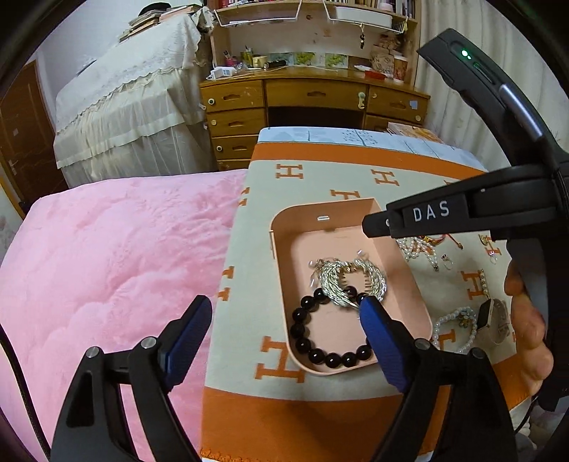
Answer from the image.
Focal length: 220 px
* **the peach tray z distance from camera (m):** 0.250
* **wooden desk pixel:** (312, 99)
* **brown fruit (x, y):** No brown fruit in this image.
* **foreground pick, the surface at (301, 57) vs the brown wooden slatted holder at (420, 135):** No brown wooden slatted holder in this image.
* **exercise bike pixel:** Not in frame.
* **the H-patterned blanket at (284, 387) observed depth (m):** 0.168
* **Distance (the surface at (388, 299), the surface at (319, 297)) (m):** 0.079
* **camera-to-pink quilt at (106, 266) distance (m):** 0.412
